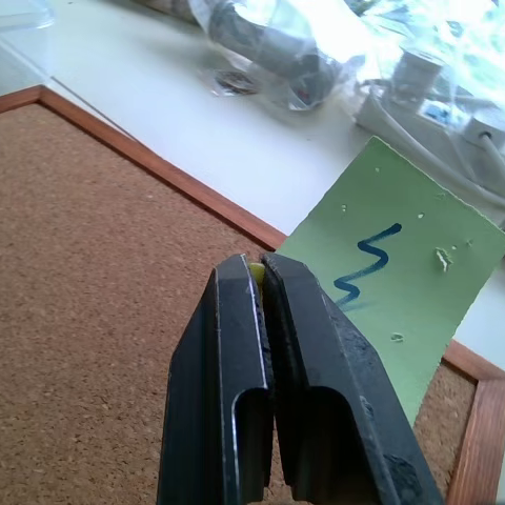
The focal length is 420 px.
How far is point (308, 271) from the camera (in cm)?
8.7
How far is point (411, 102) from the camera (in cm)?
30.3
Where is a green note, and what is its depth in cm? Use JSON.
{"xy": [395, 247], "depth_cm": 11.8}
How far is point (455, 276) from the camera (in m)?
0.120
